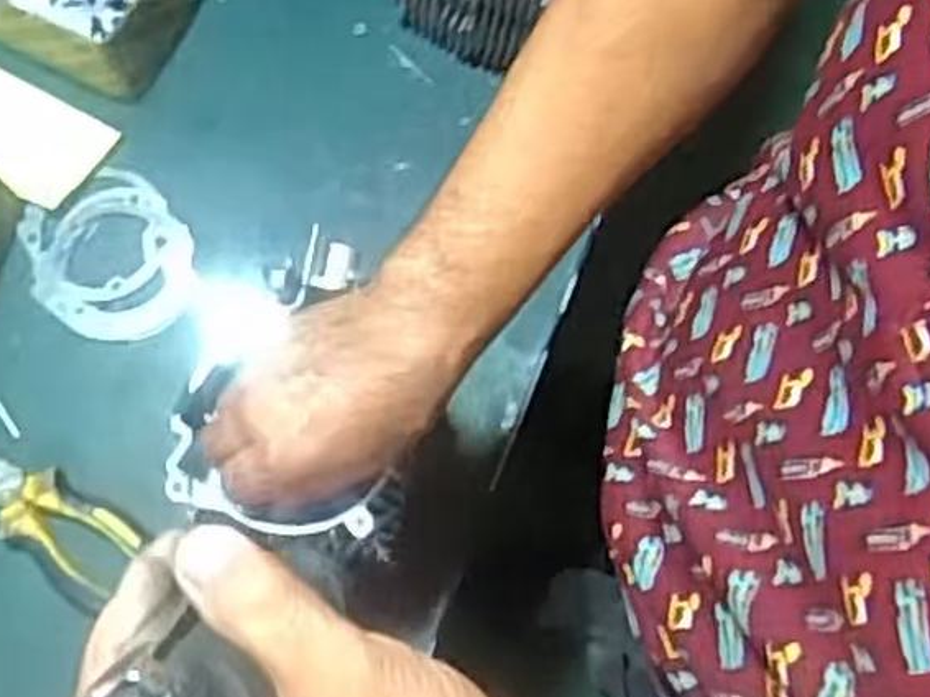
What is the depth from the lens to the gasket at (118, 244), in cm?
84.1
